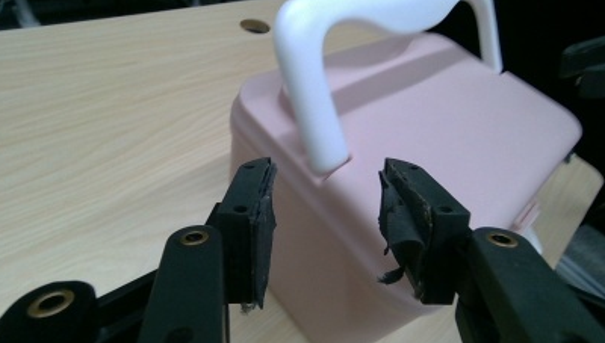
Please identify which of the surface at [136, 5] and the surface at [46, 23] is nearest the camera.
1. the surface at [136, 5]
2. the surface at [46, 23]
2
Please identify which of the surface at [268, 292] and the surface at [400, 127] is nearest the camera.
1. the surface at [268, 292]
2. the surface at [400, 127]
2
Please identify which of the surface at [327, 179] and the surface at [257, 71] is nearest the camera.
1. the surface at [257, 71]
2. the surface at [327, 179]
2
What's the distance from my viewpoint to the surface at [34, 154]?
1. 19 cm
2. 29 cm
2
